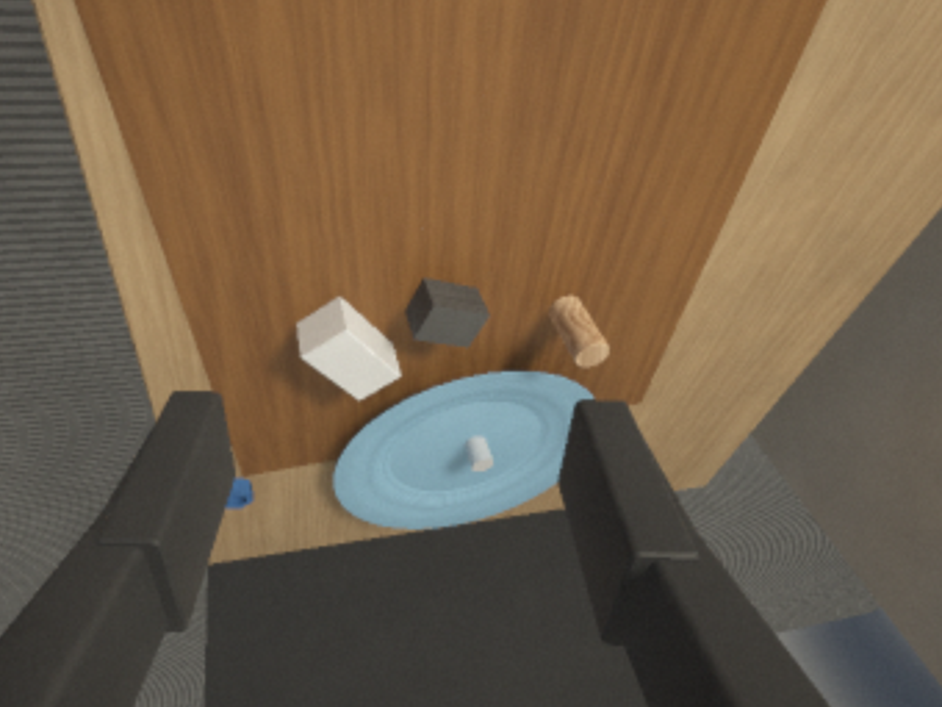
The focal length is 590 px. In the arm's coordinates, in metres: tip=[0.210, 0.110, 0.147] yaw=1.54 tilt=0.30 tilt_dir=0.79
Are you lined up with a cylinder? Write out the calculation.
Cylinder: pixel (577, 331)
Where the gripper would land: (302, 53)
Gap right in the picture ≈ 0.168 m
Gap up in the picture ≈ -0.189 m
Picture right, in the arm's axes = (cos(yaw), sin(yaw)) = (cos(1.54), sin(1.54)) = (0.031, 1.000)
Picture up, in the arm's axes = (-sin(yaw), cos(yaw)) = (-1.000, 0.031)
Move = gap right × picture right + gap up × picture up = 0.168 × (0.031, 1.000) + (-0.189) × (-1.000, 0.031) = (0.194, 0.162) m
Goal = tip + move = (0.210, 0.110) + (0.194, 0.162) = (0.404, 0.272) m
Distance to move = √(0.194² + 0.162²) = 0.253 m
Lined up (within 0.02 m)? 0.253 ≥ 0.02, so no
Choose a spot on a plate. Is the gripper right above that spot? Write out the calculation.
Plate: pixel (430, 450)
Where the gripper would land: (302, 53)
Gap right in the picture ≈ 0.081 m
Gap up in the picture ≈ -0.358 m
Picture right, in the arm's axes = (cos(yaw), sin(yaw)) = (cos(1.54), sin(1.54)) = (0.031, 1.000)
Picture up, in the arm's axes = (-sin(yaw), cos(yaw)) = (-1.000, 0.031)
Move = gap right × picture right + gap up × picture up = 0.081 × (0.031, 1.000) + (-0.358) × (-1.000, 0.031) = (0.361, 0.070) m
Goal = tip + move = (0.210, 0.110) + (0.361, 0.070) = (0.571, 0.180) m
Distance to move = √(0.361² + 0.070²) = 0.368 m
Lined up (within 0.02 m)? 0.368 ≥ 0.02, so no
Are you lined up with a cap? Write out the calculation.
Cap: pixel (477, 453)
Where the gripper would land: (302, 53)
Gap right in the picture ≈ 0.119 m
Gap up in the picture ≈ -0.348 m
Picture right, in the arm's axes = (cos(yaw), sin(yaw)) = (cos(1.54), sin(1.54)) = (0.031, 1.000)
Picture up, in the arm's axes = (-sin(yaw), cos(yaw)) = (-1.000, 0.031)
Move = gap right × picture right + gap up × picture up = 0.119 × (0.031, 1.000) + (-0.348) × (-1.000, 0.031) = (0.352, 0.108) m
Goal = tip + move = (0.210, 0.110) + (0.352, 0.108) = (0.562, 0.218) m
Distance to move = √(0.352² + 0.108²) = 0.368 m
Lined up (within 0.02 m)? 0.368 ≥ 0.02, so no
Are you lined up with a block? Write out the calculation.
Block: pixel (447, 311)
Where the gripper would land: (302, 53)
Gap right in the picture ≈ 0.075 m
Gap up in the picture ≈ -0.159 m
Picture right, in the arm's axes = (cos(yaw), sin(yaw)) = (cos(1.54), sin(1.54)) = (0.031, 1.000)
Picture up, in the arm's axes = (-sin(yaw), cos(yaw)) = (-1.000, 0.031)
Move = gap right × picture right + gap up × picture up = 0.075 × (0.031, 1.000) + (-0.159) × (-1.000, 0.031) = (0.161, 0.070) m
Goal = tip + move = (0.210, 0.110) + (0.161, 0.070) = (0.371, 0.180) m
Distance to move = √(0.161² + 0.070²) = 0.176 m
Lined up (within 0.02 m)? 0.176 ≥ 0.02, so no
